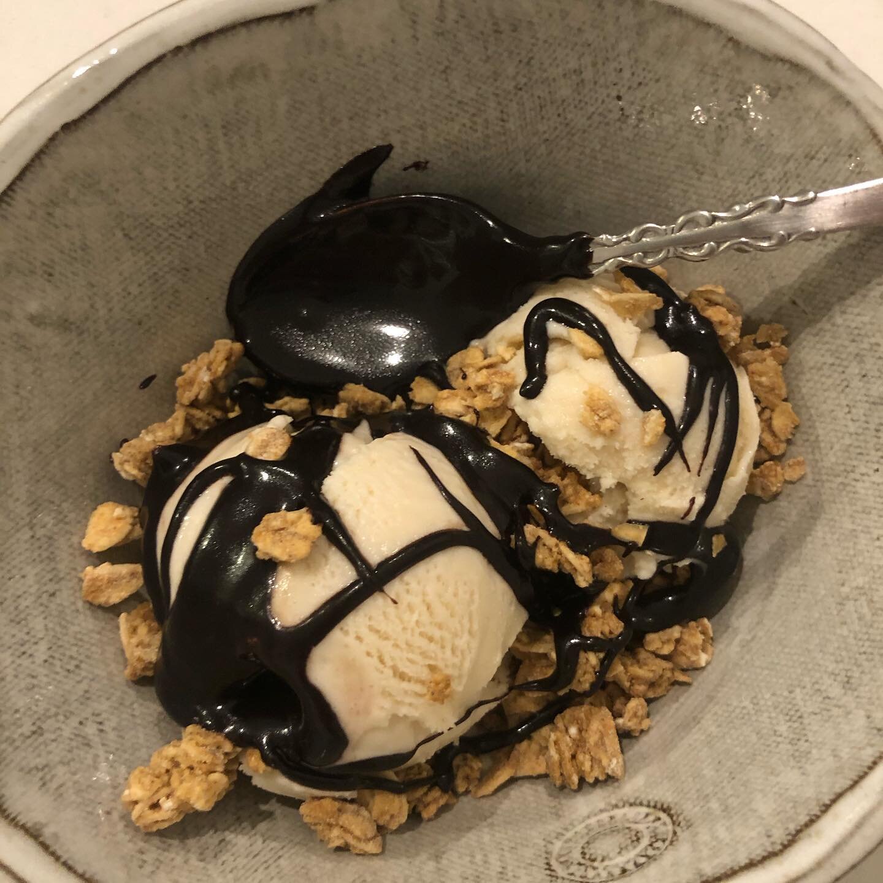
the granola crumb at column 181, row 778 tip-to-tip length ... 2 cm
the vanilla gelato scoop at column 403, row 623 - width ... 6 cm
